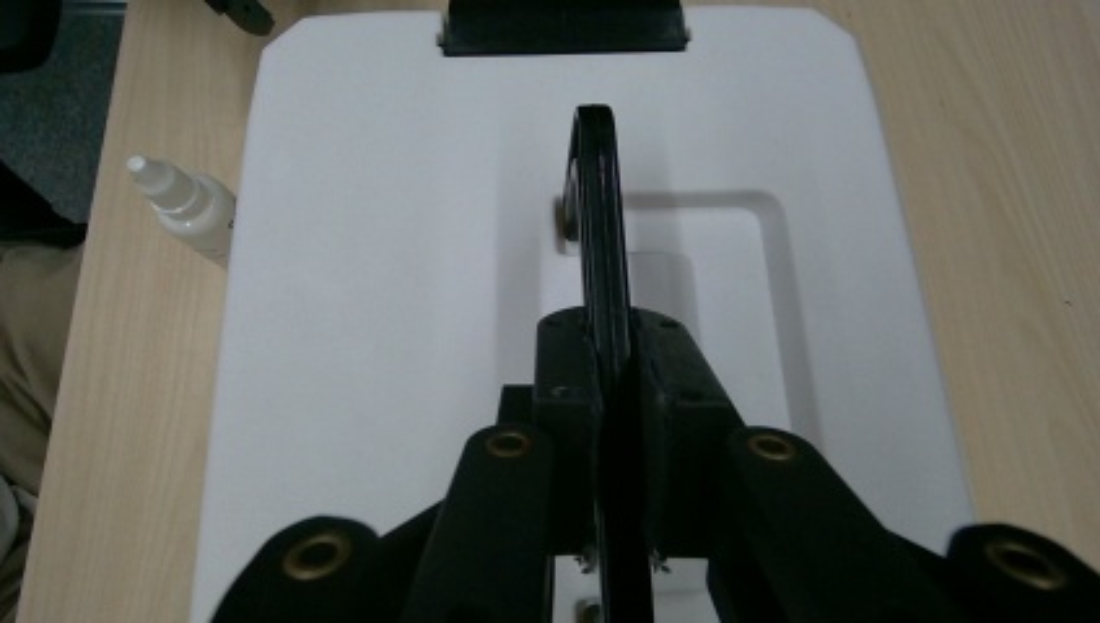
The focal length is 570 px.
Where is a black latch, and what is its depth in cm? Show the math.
Pixel: (491, 27)
Edge pixels: (444, 28), (686, 28)
Size in pixels = 686 - 444 = 242 px
Actual size: about 6.9 cm
Depth = focal length * actual size / size in pixels = 570 * 6.9 / 242 = 16.3 cm
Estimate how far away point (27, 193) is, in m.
0.49
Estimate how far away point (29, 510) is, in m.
0.35
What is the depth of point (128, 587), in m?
0.25
